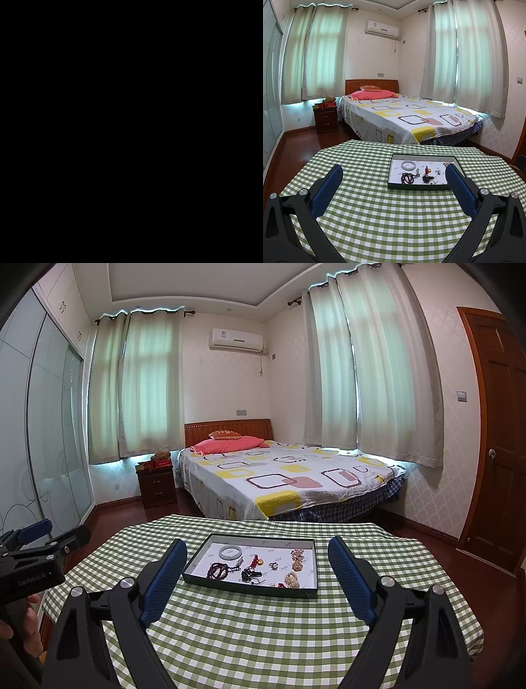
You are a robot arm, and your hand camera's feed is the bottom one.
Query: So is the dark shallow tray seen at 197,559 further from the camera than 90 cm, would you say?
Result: no
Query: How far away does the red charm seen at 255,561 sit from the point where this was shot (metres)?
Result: 0.541 m from the camera.
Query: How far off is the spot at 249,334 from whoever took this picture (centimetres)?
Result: The spot at 249,334 sits about 246.6 cm away.
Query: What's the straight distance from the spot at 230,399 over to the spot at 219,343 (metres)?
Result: ~0.910 m
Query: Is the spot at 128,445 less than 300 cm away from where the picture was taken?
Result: yes
